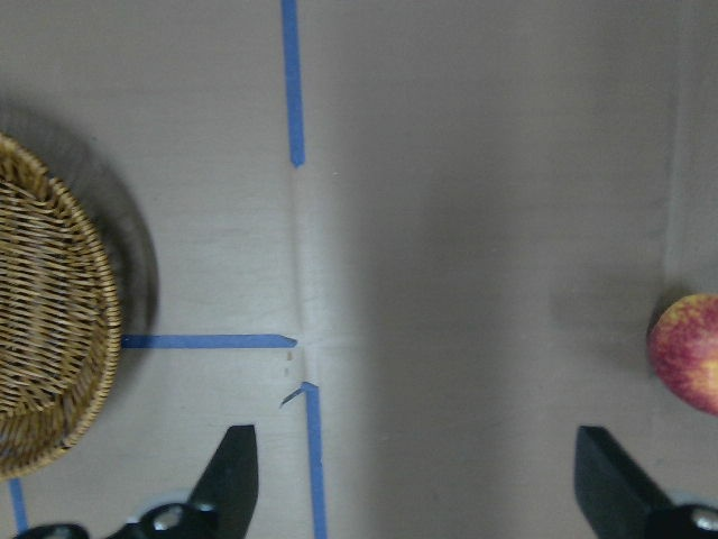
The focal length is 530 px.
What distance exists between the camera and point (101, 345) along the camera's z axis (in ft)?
1.157

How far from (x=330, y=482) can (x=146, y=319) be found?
17.9 centimetres

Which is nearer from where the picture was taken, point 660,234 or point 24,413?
point 660,234

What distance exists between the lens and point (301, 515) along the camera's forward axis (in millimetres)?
396

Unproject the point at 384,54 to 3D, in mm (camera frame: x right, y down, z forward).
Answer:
(10, -133, 325)

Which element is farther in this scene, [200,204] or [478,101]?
[200,204]

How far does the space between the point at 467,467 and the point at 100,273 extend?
0.281 meters

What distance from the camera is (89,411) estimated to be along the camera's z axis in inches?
13.47

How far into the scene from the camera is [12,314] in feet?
1.207

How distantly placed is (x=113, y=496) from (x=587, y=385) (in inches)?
14.29

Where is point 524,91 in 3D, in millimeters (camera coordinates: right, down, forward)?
(96, -110, 324)

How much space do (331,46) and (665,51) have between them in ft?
0.664

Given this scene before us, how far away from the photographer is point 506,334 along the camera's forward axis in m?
0.358

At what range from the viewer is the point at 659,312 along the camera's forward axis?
34.9cm

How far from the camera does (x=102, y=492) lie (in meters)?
0.403

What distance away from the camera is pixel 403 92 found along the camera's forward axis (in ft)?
1.080

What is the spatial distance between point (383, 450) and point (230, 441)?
0.273 m

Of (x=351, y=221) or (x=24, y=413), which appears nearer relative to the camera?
(x=351, y=221)

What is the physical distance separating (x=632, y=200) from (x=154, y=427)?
369mm

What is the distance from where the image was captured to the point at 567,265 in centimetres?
34.6

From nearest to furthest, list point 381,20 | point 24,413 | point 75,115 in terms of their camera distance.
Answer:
1. point 381,20
2. point 75,115
3. point 24,413

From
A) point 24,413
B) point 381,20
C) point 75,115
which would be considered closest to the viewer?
point 381,20

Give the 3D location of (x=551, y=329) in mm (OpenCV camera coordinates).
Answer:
(124, 41, 355)
